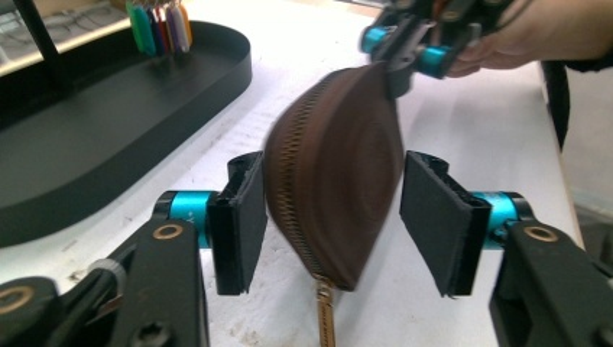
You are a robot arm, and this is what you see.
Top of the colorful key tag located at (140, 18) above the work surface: 2 inches
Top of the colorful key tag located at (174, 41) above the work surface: 2 inches
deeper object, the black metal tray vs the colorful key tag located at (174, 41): the colorful key tag
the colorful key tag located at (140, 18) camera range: 12 inches
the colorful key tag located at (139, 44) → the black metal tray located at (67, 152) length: 5 inches
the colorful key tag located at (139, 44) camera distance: 12 inches
